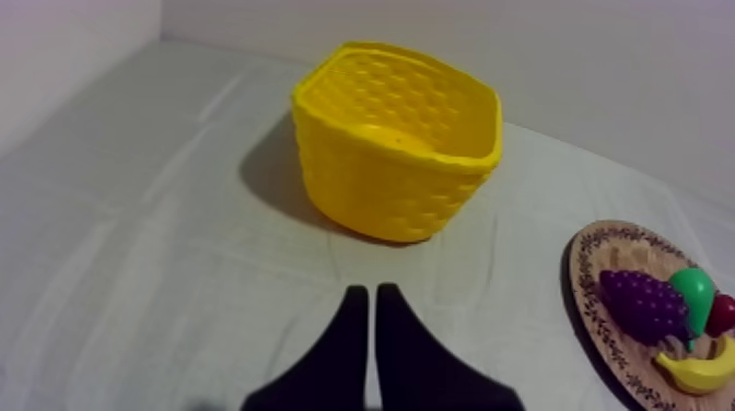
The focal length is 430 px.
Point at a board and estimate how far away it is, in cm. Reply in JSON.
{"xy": [614, 244], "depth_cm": 48.3}
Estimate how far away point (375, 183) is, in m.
0.344
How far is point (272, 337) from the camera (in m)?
0.300
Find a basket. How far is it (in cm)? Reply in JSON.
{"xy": [399, 120], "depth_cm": 54.1}
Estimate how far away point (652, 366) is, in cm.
34.5
